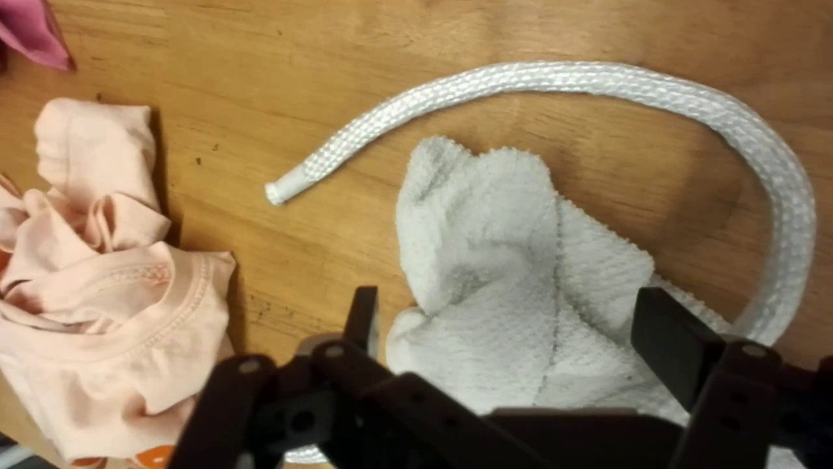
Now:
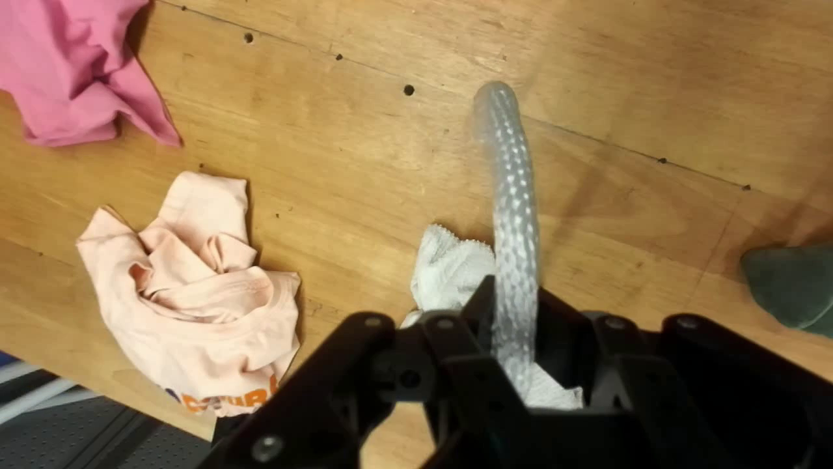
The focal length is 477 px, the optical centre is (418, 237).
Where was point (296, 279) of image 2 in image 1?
[227, 261]
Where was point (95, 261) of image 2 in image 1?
out of view
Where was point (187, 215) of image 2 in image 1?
[78, 171]
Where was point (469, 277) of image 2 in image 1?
[494, 220]
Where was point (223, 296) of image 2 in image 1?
[100, 288]
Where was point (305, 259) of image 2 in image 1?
[242, 229]
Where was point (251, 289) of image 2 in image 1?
[150, 278]
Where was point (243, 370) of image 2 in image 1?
[139, 412]
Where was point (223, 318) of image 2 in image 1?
[101, 326]
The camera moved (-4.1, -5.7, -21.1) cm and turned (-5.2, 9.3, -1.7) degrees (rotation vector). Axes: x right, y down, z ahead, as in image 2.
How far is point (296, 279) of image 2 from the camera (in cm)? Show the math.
Same point in image 1: (227, 261)
Lens distortion: small
With the camera's turn undone = (227, 261) rotated by (5.2, -9.3, 1.7) degrees = (130, 210)
Parallax in x = 130 − 296 = -166 px
Pixels from centre = 130 − 418 = -288 px
Depth = (focal length × move right − pixels from centre × move ahead) ÷ parallax = (477 × (-4.1) − (-288) × (-21.1)) ÷ (-166) = (-1955.7 − 6076.8) ÷ (-166) = -8032.5 ÷ (-166) = 48.4 cm
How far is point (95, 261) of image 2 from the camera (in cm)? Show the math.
Same point in image 1: out of view, so can't triangulate
Estimated depth ≈ 50.0 cm
